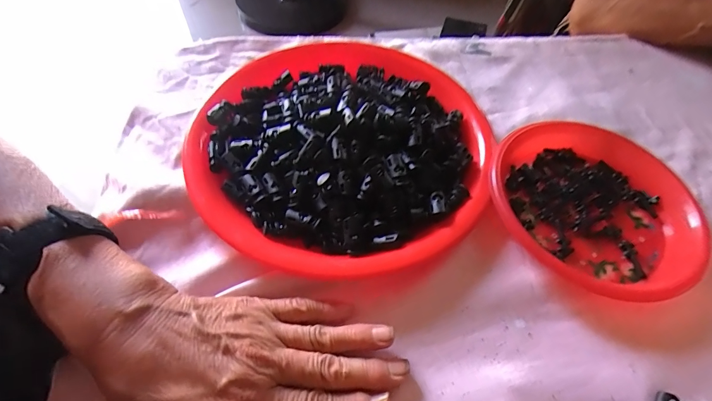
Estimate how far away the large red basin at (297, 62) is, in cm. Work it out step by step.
Edges: (181, 154), (493, 154)
Physical size: about 27.4 cm
Apparent size = 493 - 181 = 312 px
Focal length: about 380 px
Depth = focal length * physical size / apparent size = 380 * 27.4 / 312 = 33.4 cm
